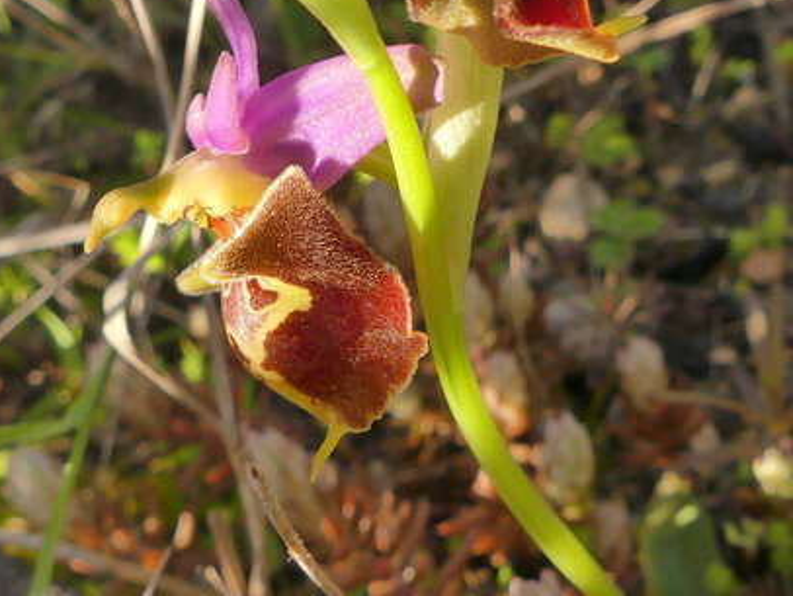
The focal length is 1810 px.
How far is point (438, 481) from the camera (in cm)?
12.5
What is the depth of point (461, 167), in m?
0.086
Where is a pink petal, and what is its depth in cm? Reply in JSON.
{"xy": [329, 114], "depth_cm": 8.4}
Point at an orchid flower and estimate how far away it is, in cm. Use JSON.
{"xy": [286, 219], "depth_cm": 8.2}
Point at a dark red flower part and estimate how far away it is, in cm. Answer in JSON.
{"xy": [311, 307], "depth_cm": 8.4}
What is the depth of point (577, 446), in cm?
10.9
